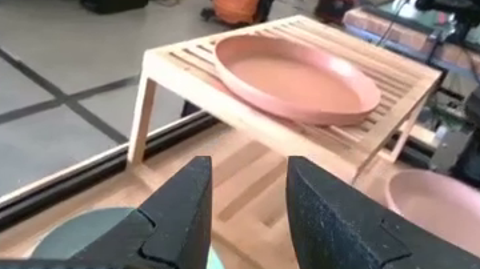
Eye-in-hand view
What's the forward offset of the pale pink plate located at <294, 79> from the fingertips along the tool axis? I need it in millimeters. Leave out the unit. 378
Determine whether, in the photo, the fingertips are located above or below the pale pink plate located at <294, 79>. below
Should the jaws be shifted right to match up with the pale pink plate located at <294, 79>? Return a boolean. true
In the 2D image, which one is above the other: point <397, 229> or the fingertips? the fingertips
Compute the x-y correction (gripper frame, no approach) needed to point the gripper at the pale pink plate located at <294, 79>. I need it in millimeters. right 79; down 91
